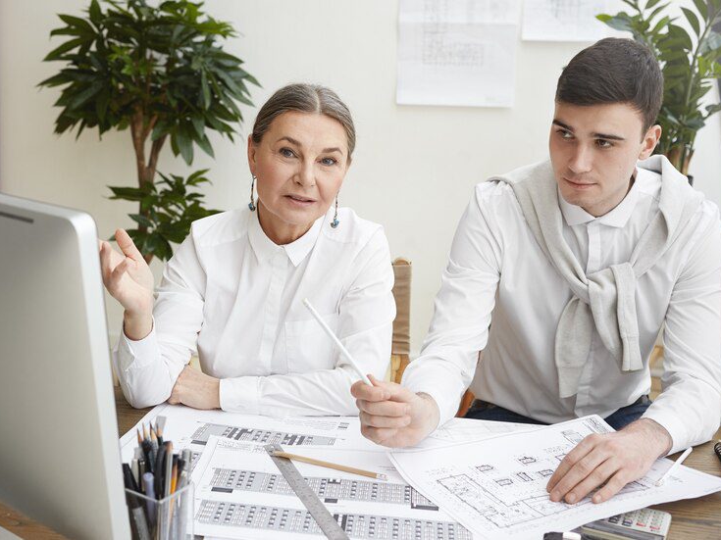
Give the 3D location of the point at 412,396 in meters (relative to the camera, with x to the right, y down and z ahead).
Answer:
(0.08, 0.20, 1.23)

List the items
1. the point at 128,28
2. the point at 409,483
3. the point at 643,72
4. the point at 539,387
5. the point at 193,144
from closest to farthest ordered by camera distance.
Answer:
the point at 409,483
the point at 643,72
the point at 539,387
the point at 128,28
the point at 193,144

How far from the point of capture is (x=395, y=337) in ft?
6.47

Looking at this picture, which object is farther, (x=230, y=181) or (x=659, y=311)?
(x=230, y=181)

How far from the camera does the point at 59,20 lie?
3.66 m

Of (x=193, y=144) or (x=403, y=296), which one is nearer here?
(x=403, y=296)

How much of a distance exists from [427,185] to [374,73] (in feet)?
1.87

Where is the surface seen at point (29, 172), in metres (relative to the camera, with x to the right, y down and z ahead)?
(-1.63, -0.48, 3.85)

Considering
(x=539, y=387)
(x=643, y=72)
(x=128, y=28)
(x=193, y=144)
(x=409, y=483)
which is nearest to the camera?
(x=409, y=483)

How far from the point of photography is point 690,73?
288 centimetres

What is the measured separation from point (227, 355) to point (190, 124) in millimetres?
1767

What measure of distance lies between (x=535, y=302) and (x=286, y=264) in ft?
1.83

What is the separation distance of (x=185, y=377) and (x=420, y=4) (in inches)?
99.3

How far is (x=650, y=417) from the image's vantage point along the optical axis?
1.31m

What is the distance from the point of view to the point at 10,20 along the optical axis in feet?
12.2

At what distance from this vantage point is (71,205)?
3781 millimetres

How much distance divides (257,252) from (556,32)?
227cm

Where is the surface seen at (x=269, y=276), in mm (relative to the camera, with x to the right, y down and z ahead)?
(-199, 15, 1704)

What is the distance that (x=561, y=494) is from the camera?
109 centimetres

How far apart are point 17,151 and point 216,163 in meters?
1.02

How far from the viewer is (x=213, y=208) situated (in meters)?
3.79

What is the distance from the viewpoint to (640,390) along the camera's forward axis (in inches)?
71.2

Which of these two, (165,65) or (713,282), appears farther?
(165,65)
